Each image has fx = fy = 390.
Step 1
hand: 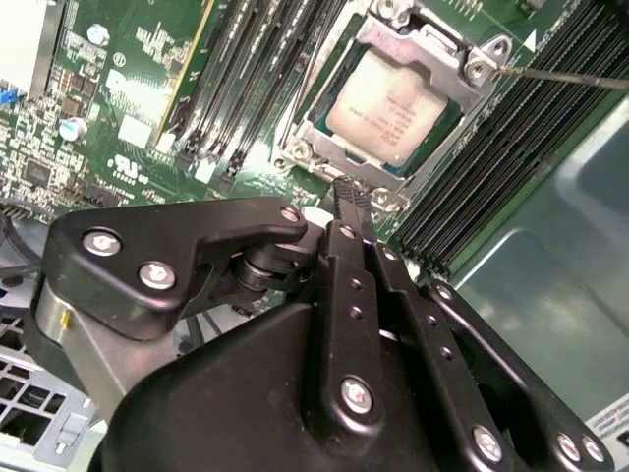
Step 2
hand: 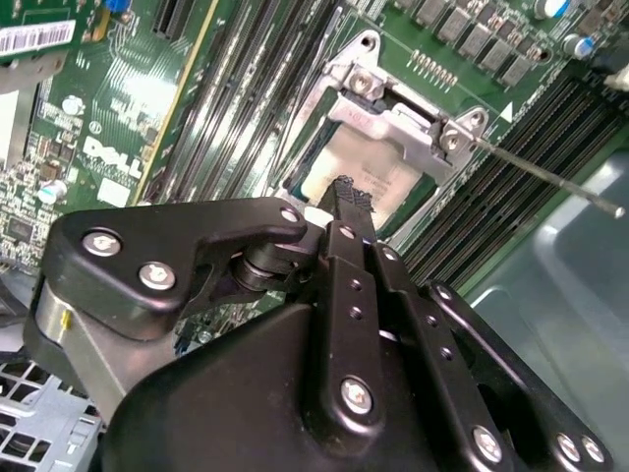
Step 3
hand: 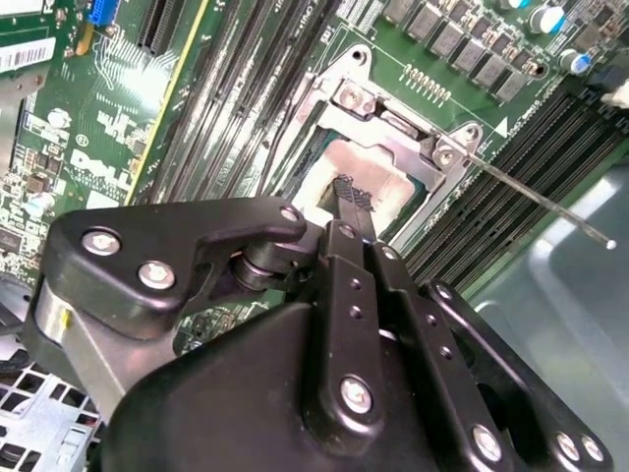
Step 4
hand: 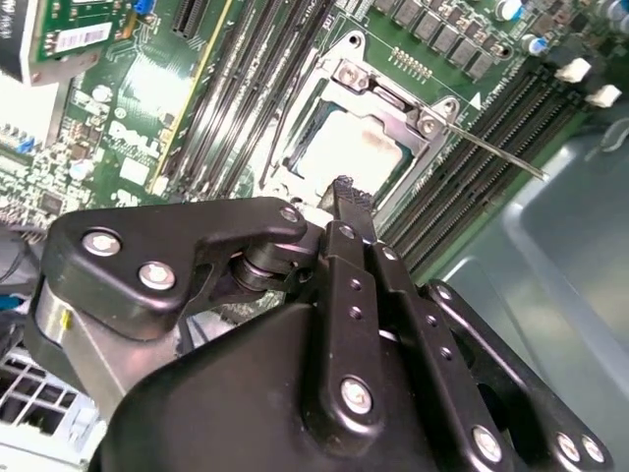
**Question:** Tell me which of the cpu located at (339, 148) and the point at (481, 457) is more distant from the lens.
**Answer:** The more distant is the cpu located at (339, 148).

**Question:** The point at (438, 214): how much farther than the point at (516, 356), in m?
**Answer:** The point at (438, 214) is farther by 0.115 meters.

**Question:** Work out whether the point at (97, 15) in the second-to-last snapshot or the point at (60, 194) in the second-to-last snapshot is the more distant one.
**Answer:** The more distant is the point at (60, 194) in the second-to-last snapshot.

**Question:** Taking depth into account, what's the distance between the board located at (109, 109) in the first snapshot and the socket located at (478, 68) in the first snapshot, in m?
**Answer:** Around 0.165 meters, point to point.

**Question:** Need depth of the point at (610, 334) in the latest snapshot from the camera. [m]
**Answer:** 0.141 meters, roughly.

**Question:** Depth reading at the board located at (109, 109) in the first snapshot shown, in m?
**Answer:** Maybe 0.178 meters.

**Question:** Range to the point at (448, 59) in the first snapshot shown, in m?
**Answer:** I'd estimate 0.161 meters.

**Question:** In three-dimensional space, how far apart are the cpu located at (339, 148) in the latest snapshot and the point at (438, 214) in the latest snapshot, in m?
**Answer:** They're about 0.071 meters apart.

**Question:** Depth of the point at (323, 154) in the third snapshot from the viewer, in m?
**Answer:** The point at (323, 154) in the third snapshot sits about 0.158 meters away.

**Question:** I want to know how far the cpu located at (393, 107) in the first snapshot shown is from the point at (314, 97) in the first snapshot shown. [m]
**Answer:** It comes to 0.035 meters.

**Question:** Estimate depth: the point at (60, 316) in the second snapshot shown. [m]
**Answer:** 0.070 meters or so.

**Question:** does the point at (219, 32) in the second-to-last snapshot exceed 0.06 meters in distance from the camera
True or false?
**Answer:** True.

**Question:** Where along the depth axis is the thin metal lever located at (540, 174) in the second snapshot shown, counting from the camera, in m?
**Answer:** Depth: 0.126 meters.

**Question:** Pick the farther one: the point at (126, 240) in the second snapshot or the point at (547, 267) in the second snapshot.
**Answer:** I'd go with the point at (547, 267) in the second snapshot.

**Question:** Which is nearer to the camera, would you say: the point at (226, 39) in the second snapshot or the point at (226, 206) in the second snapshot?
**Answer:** It looks like the point at (226, 206) in the second snapshot is nearer.

